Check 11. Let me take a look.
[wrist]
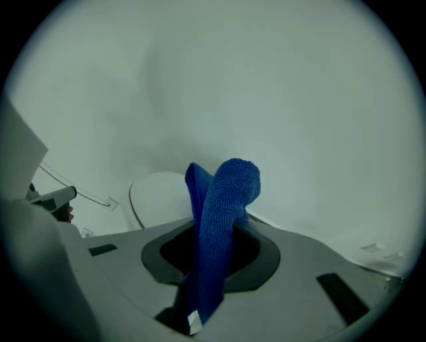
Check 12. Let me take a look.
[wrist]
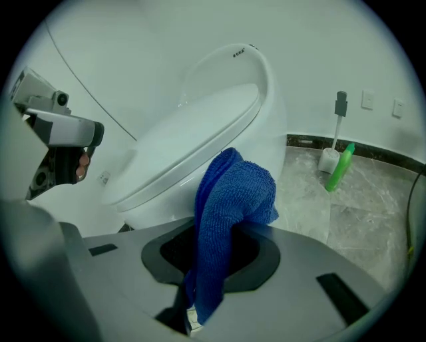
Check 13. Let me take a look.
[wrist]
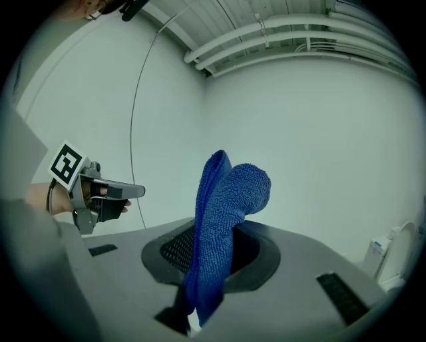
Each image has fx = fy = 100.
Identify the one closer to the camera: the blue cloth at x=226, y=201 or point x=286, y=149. the blue cloth at x=226, y=201
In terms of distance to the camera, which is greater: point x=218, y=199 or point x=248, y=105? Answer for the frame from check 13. point x=248, y=105
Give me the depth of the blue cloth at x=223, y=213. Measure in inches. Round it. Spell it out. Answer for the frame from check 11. three inches
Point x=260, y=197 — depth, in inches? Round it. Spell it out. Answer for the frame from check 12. three inches
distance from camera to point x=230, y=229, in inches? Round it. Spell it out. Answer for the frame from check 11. three inches
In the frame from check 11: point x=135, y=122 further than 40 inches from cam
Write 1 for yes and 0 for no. 0
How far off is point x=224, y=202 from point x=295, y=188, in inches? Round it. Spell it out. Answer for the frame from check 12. twenty-two inches
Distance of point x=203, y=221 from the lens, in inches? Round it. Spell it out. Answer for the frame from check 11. three inches
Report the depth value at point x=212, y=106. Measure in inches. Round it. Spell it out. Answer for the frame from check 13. forty-eight inches
